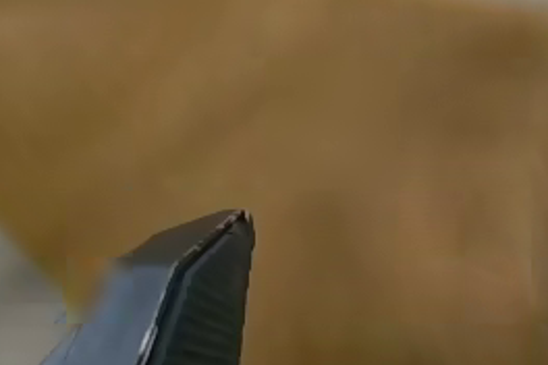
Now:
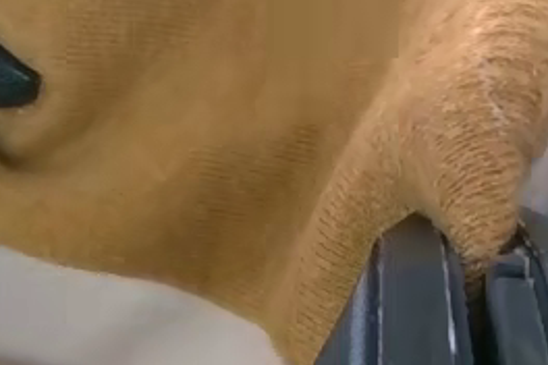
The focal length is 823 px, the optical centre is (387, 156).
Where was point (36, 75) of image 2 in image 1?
moved
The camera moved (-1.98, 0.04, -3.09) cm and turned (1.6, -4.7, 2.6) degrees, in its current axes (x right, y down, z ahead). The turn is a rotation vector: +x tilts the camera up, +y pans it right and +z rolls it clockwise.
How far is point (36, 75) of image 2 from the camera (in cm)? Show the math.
Match in image 1: it moved, so can't triangulate
Depth ≈ 14.0 cm
